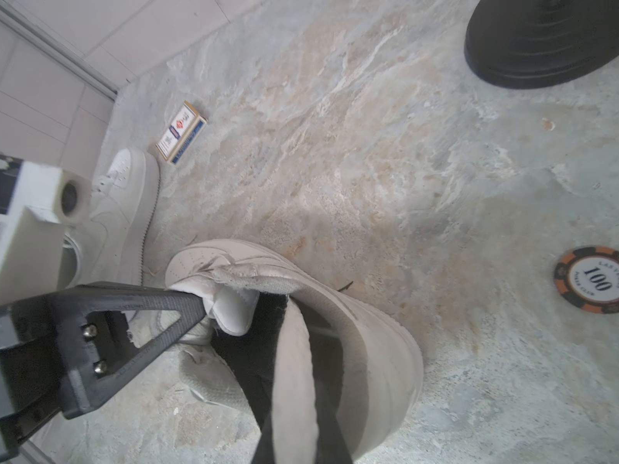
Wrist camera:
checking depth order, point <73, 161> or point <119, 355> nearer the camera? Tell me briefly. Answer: point <119, 355>
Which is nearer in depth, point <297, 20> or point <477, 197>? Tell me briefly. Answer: The closer one is point <477, 197>.
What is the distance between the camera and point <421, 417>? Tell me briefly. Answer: Depth: 192 millimetres.
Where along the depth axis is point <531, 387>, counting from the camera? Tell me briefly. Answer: Approximately 172 millimetres.
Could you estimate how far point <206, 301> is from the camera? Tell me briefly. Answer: It's 170 millimetres away.
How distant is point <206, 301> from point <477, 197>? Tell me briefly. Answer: That's roughly 222 millimetres.
